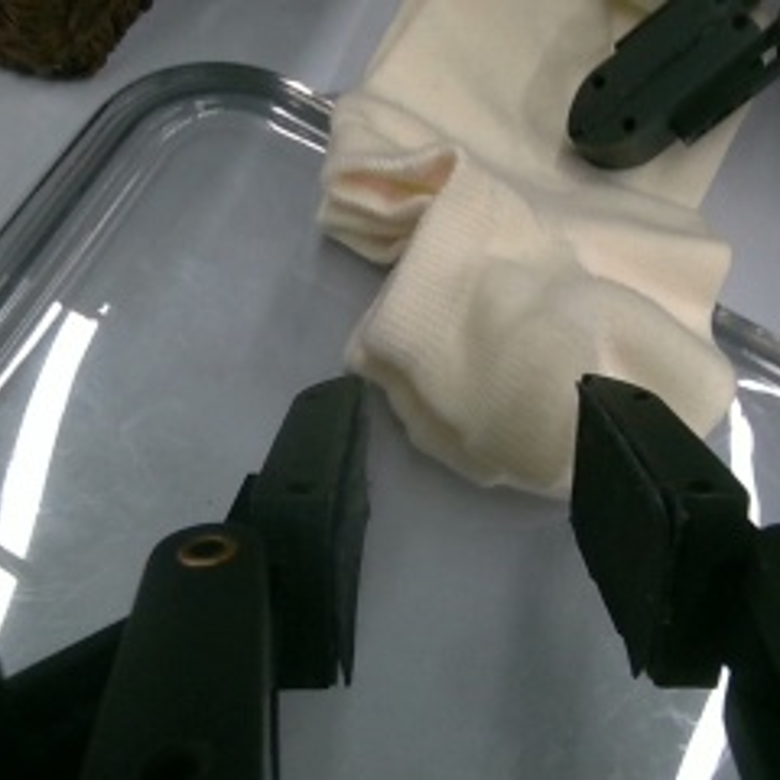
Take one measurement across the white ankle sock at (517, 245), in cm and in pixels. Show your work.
Physical size ≈ 7.5 cm
Endpoints: (335, 239), (728, 253)
Size in pixels = √((728 − 335)² + (253 − 239)²) = 393 px
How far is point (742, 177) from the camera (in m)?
0.183
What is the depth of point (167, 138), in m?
0.143
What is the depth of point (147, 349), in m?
0.129
